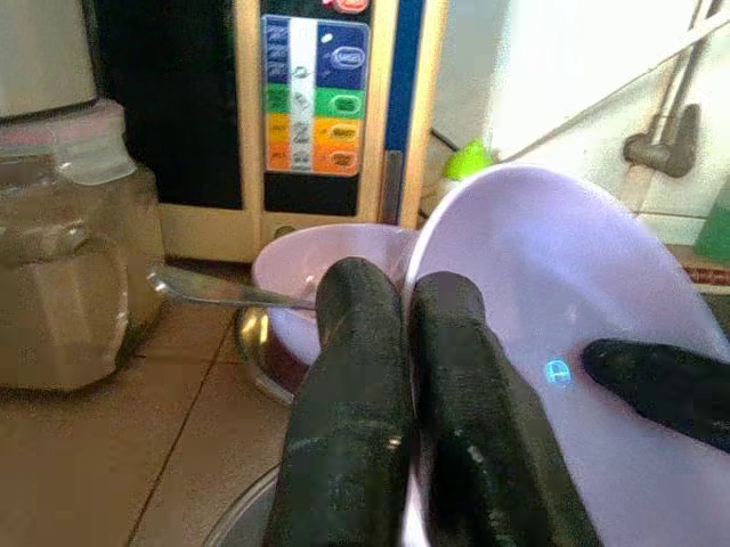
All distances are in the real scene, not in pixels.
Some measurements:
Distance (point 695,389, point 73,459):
27.1 cm
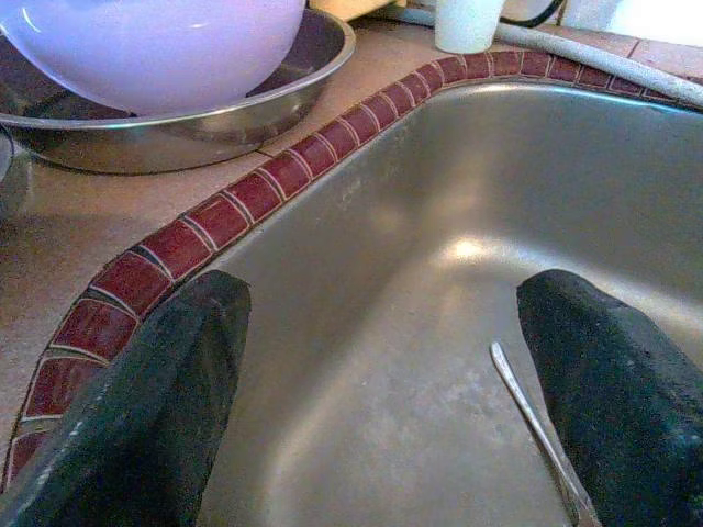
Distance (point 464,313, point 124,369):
28.9 cm
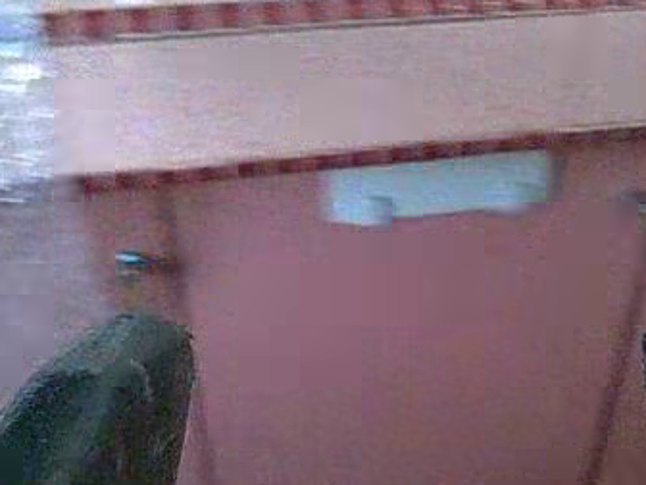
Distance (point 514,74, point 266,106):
12.7 cm
